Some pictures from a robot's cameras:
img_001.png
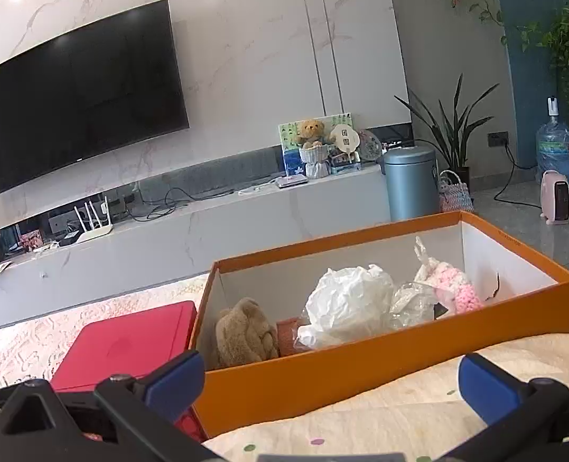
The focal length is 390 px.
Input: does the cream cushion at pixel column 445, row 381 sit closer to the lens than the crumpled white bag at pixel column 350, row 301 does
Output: Yes
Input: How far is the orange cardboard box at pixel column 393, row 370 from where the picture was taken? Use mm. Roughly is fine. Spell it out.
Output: Two hundred twenty-eight millimetres
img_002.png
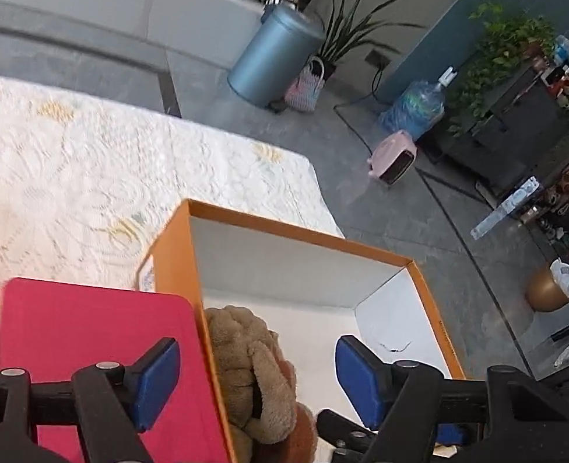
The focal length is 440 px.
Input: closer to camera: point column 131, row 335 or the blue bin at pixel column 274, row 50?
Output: Point column 131, row 335
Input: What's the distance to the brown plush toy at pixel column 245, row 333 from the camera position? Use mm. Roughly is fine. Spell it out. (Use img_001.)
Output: Two hundred seventy-five millimetres
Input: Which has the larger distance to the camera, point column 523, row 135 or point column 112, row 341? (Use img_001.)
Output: Point column 523, row 135
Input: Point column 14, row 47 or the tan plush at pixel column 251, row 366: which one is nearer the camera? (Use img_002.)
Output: The tan plush at pixel column 251, row 366
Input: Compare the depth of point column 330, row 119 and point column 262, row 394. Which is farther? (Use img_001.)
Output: Point column 330, row 119
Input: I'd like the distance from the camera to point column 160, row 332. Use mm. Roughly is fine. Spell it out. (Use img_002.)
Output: Two hundred twenty-two millimetres
